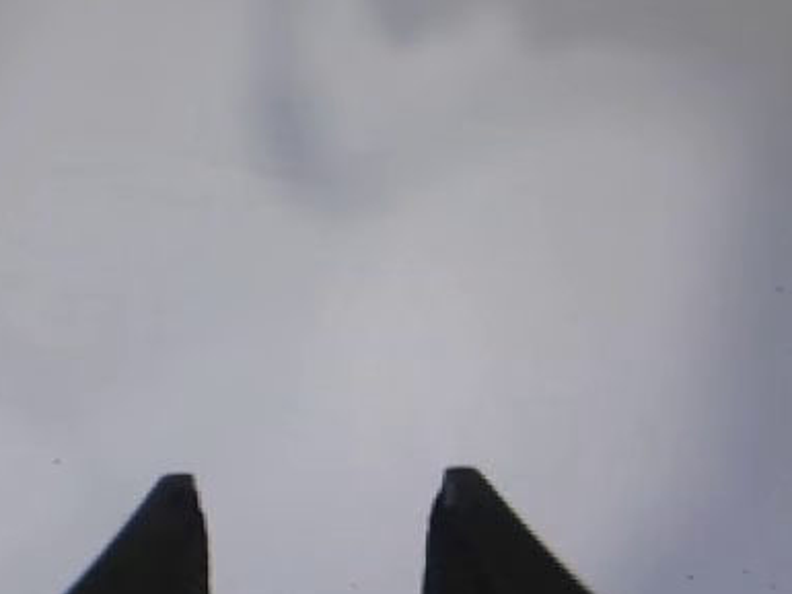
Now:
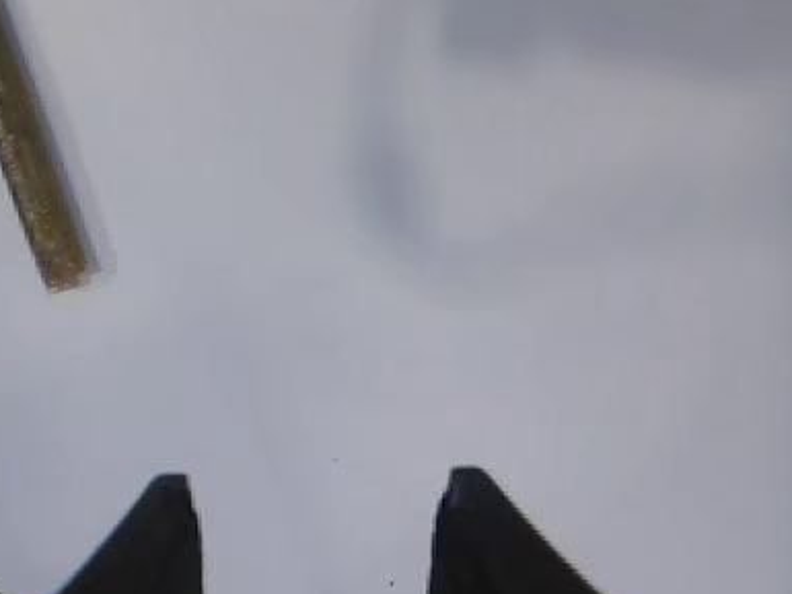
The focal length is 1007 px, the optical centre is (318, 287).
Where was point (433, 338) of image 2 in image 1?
[116, 319]
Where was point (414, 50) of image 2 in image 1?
[17, 32]
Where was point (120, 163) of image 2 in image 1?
out of view
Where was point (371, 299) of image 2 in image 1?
[47, 292]
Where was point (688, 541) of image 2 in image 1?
[405, 468]
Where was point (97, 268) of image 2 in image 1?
out of view
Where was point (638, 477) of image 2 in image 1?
[343, 415]
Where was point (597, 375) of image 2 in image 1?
[278, 322]
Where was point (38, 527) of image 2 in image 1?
out of view
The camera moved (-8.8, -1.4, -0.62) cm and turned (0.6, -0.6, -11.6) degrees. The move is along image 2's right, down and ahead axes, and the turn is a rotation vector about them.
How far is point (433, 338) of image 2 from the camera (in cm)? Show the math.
Match in image 1: (116, 319)
Lens distortion: small
Corrected for the turn = (116, 319) rotated by (-0.6, 0.6, 11.6) degrees = (123, 289)
Parallax in x = 123 - 433 = -310 px
Pixels from centre = 123 - 318 = -195 px
Depth = (focal length * move right - pixels from centre * move ahead) / parallax = (1007 * (-8.8) - (-195) * (-0.62)) / (-310) = (-8861.6 - 120.9) / (-310) = -8982.5 / (-310) = 29.0 cm
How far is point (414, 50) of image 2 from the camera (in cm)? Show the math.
Match in image 1: (17, 32)
Lens distortion: small
Corrected for the turn = (17, 32) rotated by (-0.6, 0.6, 11.6) degrees = (85, -10)
Parallax in x = 85 - 414 = -329 px
Pixels from centre = 85 - 318 = -233 px
Depth = (focal length * move right - pixels from centre * move ahead) / parallax = (1007 * (-8.8) - (-233) * (-0.62)) / (-329) = (-8861.6 - 144.46) / (-329) = -9006.06 / (-329) = 27.4 cm
